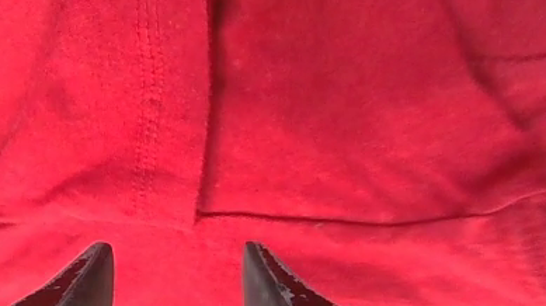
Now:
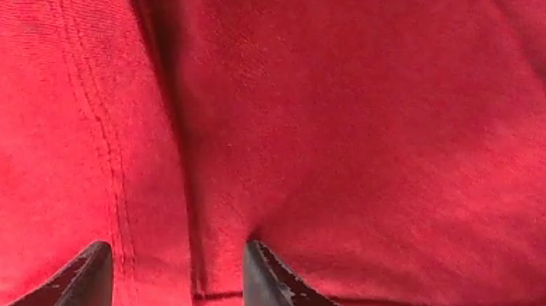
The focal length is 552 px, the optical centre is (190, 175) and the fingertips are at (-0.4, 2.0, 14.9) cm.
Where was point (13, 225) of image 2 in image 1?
[51, 139]
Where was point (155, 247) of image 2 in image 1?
[173, 164]
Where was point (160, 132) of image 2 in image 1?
[199, 72]
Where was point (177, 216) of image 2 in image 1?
[197, 141]
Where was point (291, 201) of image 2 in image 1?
[284, 137]
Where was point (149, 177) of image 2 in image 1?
[182, 107]
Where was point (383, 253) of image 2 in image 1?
[346, 182]
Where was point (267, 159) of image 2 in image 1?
[272, 101]
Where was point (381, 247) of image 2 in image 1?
[344, 178]
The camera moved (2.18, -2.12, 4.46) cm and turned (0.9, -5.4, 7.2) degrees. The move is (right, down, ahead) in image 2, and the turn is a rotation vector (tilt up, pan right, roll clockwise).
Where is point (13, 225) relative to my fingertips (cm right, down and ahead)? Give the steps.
Same point in image 1: (51, 139)
Lens distortion: small
Without the rotation = (51, 139) rotated by (-0.9, 5.4, -7.2) degrees = (102, 162)
Shift in x = 102 - 13 = 89 px
Pixels from centre = 102 - 190 = -88 px
Depth = (focal length × move right - pixels from centre × move ahead) / shift = (552 × 2.18 - (-88) × 4.46) / 89 = (1203.36 - (-392.48)) / 89 = 1595.84 / 89 = 17.9 cm
Right of the camera = (x - centre x) × depth / focal length = (13 - 190) × 17.9 / 552 = -5.7 cm
Down from the camera = (y - centre y) × depth / focal length = (225 - 175) × 17.9 / 552 = 1.6 cm
From the fingertips = (right, down, depth) - fingertips = (-5.7, 1.6, 17.9) - (-0.4, 2.0, 14.9) = (-5.3, -0.4, 3.0) cm
Between the fingers? no
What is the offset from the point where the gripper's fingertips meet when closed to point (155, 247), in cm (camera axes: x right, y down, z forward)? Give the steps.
Same point in image 1: (173, 164)
Lens distortion: small
Without the rotation = (173, 164) rotated by (-0.9, 5.4, -7.2) degrees = (224, 172)
Shift in y = 172 - 247 = -75 px
Pixels from centre = 172 - 175 = -3 px
Depth = (focal length × move down - pixels from centre × move ahead) / shift = (552 × (-2.12) - (-3) × 4.46) / (-75) = (-1170.24 - (-13.38)) / (-75) = -1156.86 / (-75) = 15.4 cm
Right of the camera = (x - centre x) × depth / focal length = (155 - 190) × 15.4 / 552 = -1.0 cm
Down from the camera = (y - centre y) × depth / focal length = (247 - 175) × 15.4 / 552 = 2.0 cm
From the fingertips = (right, down, depth) - fingertips = (-1.0, 2.0, 15.4) - (-0.4, 2.0, 14.9) = (-0.6, 0.0, 0.5) cm
Between the fingers? yes
